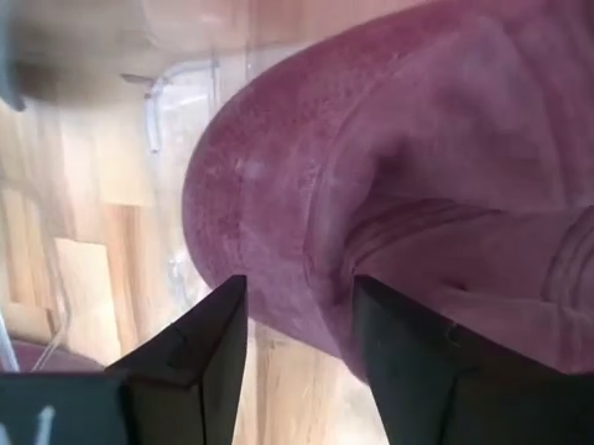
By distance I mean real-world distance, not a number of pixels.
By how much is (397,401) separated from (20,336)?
0.286m

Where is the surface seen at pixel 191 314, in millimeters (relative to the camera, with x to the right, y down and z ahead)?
(-21, 18, 79)

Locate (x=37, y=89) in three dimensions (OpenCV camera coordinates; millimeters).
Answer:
(-140, -72, 205)

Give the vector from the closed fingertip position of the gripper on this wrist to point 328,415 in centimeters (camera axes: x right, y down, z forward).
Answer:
(1.7, 9.3, 12.4)

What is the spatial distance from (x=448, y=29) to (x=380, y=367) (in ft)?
0.271

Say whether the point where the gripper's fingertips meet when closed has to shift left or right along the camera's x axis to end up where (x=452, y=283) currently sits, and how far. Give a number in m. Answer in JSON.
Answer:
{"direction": "right", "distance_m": 0.050}

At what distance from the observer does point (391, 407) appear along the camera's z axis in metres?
0.081

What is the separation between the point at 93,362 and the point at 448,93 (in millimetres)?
264

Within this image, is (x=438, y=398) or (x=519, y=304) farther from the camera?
(x=519, y=304)

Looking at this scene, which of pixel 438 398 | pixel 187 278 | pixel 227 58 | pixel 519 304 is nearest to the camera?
pixel 438 398

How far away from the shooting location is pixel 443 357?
63 mm

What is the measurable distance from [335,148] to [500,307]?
0.258 feet

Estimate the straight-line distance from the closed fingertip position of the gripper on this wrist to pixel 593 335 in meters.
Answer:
0.095

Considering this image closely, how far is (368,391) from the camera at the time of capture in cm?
22.6

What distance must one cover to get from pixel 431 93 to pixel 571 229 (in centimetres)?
8.7

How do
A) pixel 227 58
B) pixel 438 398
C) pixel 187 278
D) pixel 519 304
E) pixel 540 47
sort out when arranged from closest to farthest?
1. pixel 438 398
2. pixel 540 47
3. pixel 519 304
4. pixel 227 58
5. pixel 187 278

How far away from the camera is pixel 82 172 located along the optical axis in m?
0.215

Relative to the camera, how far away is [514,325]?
0.428ft

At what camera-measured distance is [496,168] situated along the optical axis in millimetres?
112

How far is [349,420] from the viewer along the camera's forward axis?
23.4cm

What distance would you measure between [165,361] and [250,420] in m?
0.213

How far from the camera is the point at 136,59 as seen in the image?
191 mm

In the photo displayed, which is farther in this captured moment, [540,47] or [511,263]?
[511,263]

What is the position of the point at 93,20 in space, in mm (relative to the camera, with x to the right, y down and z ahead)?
(-100, -99, 189)

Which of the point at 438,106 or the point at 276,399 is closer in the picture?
the point at 438,106

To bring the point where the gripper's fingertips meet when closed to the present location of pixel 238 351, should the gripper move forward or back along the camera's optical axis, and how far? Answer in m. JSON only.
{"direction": "back", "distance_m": 0.023}

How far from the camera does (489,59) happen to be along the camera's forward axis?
10.0 centimetres
